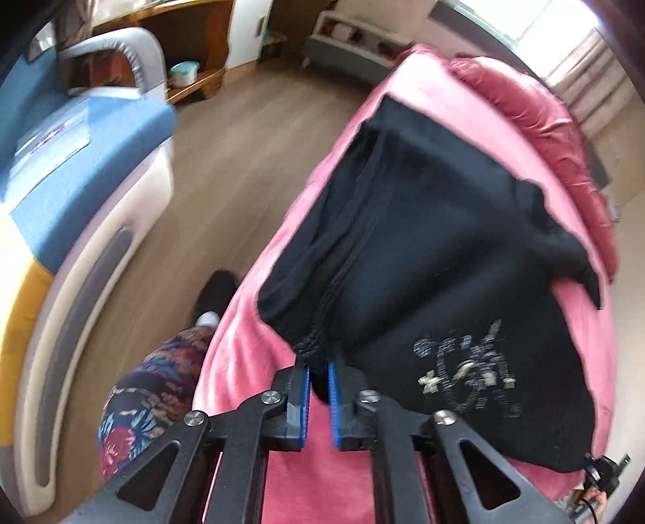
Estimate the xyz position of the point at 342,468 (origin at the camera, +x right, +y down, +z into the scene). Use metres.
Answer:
(0.013, 0.096, 0.100)

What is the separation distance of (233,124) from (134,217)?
0.62 metres

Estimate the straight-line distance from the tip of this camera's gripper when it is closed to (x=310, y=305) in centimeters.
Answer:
2.2

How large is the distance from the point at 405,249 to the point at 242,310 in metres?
0.11

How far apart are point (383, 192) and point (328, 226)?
0.06 metres

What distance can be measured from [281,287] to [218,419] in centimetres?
8.2

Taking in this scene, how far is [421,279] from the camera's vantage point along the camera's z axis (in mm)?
154

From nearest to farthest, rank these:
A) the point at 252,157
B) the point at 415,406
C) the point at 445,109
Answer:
the point at 415,406 → the point at 445,109 → the point at 252,157

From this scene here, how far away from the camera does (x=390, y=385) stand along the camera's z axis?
132mm

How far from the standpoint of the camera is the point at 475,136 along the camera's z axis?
1.042ft

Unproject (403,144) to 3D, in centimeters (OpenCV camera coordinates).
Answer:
(7.7, -12.2, 19.1)

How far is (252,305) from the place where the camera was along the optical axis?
138mm

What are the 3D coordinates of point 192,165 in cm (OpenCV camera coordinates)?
(-40.5, -37.1, 66.9)

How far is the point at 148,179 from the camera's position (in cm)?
38.0

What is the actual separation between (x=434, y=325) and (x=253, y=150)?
827 mm

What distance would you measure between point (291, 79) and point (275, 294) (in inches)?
56.28

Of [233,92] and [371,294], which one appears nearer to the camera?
[371,294]

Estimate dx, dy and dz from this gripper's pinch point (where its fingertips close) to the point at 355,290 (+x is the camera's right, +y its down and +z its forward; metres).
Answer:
(0.023, -0.029, 0.015)

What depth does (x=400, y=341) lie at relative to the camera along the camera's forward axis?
141mm

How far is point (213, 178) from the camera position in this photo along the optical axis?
2.205 feet

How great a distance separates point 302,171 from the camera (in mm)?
776

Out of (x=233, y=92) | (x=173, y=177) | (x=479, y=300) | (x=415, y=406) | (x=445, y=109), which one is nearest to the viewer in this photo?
(x=415, y=406)

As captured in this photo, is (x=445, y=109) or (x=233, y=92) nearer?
(x=445, y=109)

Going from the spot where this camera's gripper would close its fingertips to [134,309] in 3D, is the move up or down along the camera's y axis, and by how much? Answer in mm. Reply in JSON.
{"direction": "down", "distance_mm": 37}

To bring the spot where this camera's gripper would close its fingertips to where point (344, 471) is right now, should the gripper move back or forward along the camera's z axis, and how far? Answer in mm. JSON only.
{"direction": "back", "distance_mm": 31}

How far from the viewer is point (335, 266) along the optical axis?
149mm
